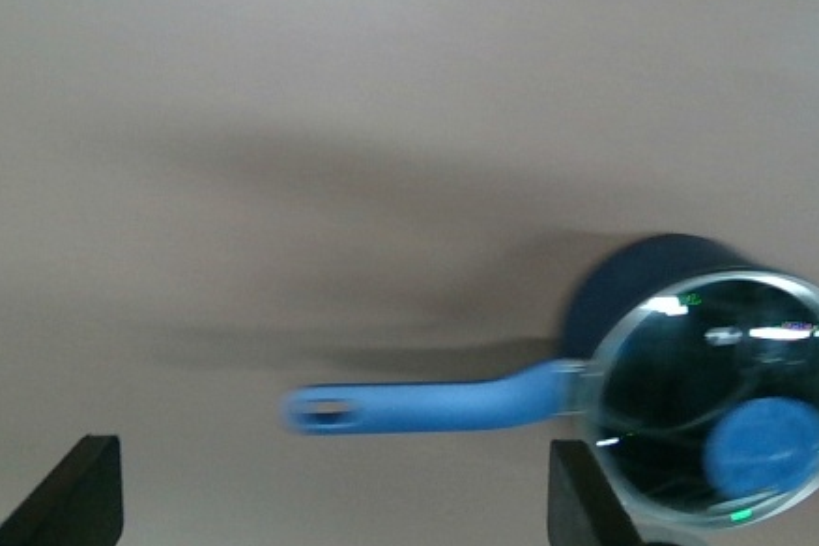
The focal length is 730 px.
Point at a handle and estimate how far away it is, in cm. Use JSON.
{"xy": [425, 408], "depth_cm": 40.1}
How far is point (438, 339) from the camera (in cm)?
50.6
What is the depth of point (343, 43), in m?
0.456
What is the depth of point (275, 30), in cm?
45.2
